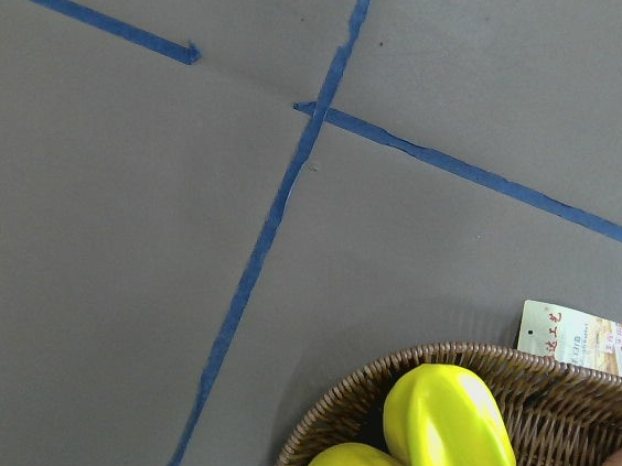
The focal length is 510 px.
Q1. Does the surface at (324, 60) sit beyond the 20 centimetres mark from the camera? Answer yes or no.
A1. Yes.

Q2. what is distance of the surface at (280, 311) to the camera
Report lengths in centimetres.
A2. 33.5

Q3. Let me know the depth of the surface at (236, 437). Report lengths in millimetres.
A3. 331

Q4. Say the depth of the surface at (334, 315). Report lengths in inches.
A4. 13.2

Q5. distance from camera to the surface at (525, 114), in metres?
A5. 0.344

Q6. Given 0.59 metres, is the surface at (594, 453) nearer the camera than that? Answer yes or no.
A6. Yes.

